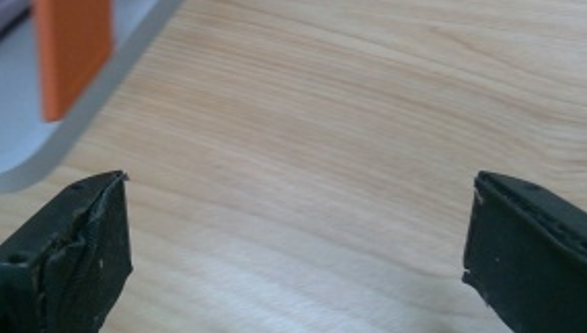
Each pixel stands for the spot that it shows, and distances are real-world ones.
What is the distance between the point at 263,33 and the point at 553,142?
11.5 cm

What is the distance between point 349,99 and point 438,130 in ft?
0.107

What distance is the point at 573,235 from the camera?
71 millimetres

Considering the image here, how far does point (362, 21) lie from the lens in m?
0.187

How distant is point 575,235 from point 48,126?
16.0 cm

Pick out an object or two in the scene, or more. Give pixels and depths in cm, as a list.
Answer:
- orange latch [70, 13]: 14.8 cm

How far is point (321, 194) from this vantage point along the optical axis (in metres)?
0.147

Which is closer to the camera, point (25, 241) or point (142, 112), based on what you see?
point (25, 241)

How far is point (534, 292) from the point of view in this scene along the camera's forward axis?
3.06 inches

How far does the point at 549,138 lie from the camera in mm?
151

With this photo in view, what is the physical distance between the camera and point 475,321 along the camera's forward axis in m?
0.124

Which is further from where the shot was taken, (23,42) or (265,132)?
(23,42)

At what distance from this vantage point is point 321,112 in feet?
0.540

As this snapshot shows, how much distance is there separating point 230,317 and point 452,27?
0.138 meters

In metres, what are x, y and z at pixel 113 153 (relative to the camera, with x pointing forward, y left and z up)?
(0.163, 0.067, 0.005)

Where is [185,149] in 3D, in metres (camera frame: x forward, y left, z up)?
(0.161, 0.040, 0.006)

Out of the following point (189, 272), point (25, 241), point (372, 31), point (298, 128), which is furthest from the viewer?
point (372, 31)

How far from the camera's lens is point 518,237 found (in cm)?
8.1
